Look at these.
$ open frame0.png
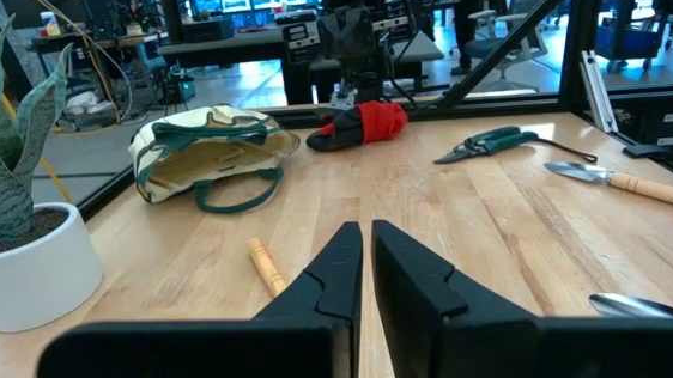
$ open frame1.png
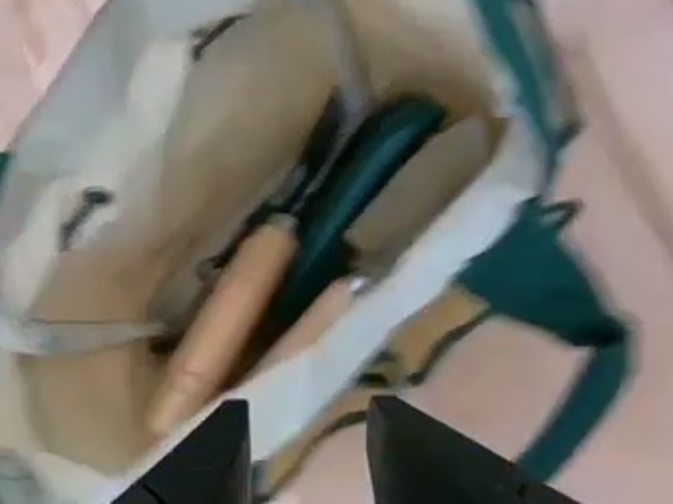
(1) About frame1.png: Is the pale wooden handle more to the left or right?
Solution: left
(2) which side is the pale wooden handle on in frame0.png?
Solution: right
